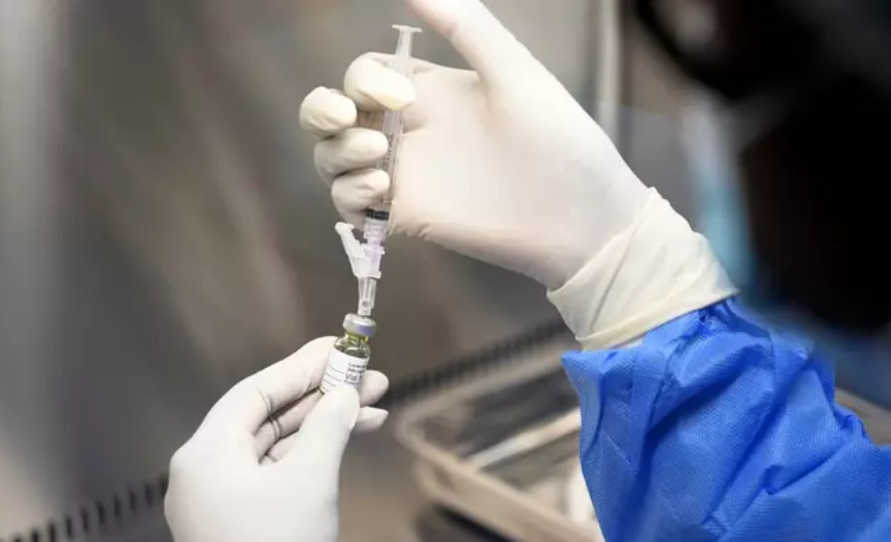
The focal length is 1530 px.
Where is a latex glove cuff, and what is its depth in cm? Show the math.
Pixel: (642, 279)
Opposite edges: (567, 324), (707, 242)
Size in pixels = √((707 - 567)² + (324 - 242)²) = 162 px
True size ≈ 6.5 cm
Depth = focal length · true size / size in pixels = 1530 · 6.5 / 162 = 61.4 cm
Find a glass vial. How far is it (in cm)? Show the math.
Pixel: (349, 354)
Opposite edges: (327, 391), (365, 317)
Size in pixels = √((365 - 327)² + (391 - 317)²) = 83 px
True size ≈ 3.3 cm
Depth = focal length · true size / size in pixels = 1530 · 3.3 / 83 = 60.8 cm
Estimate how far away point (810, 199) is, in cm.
62.7
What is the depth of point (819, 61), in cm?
64.7
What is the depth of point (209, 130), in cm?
70.0
